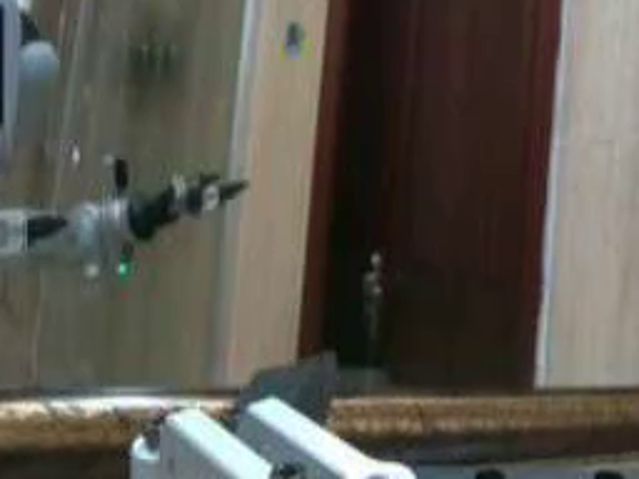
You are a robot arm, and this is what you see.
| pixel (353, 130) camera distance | 55.1in |
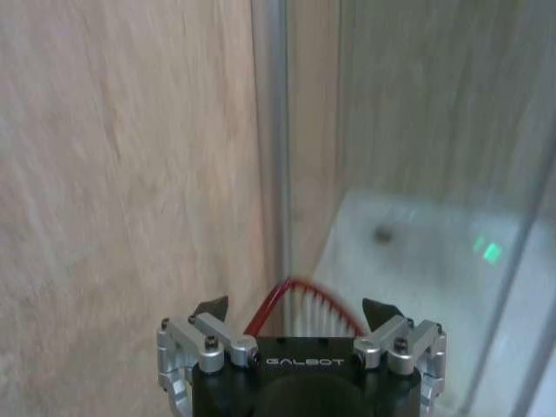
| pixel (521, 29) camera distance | 12.5in |
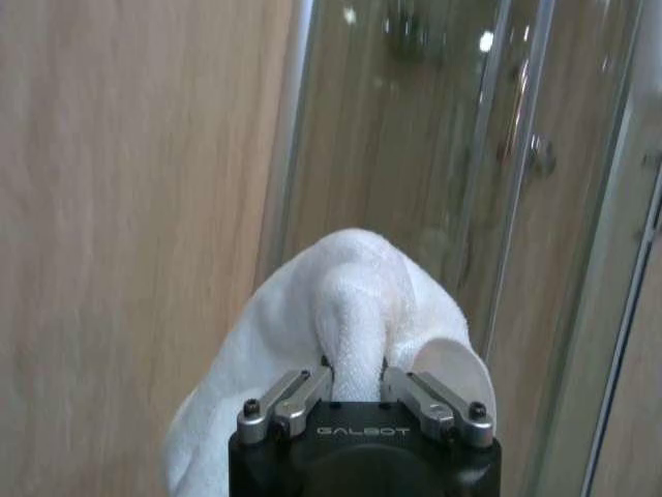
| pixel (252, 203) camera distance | 25.6in |
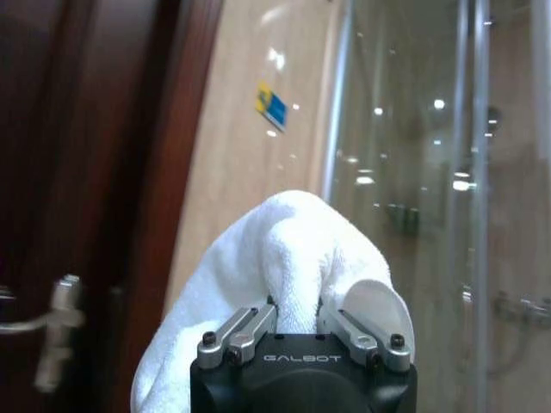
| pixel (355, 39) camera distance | 42.7in |
